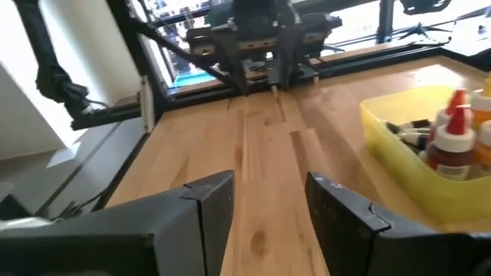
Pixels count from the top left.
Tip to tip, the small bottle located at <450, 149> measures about 5.8cm.
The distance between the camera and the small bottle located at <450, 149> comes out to 22.3cm.
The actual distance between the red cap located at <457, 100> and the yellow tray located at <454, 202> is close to 9.7cm.
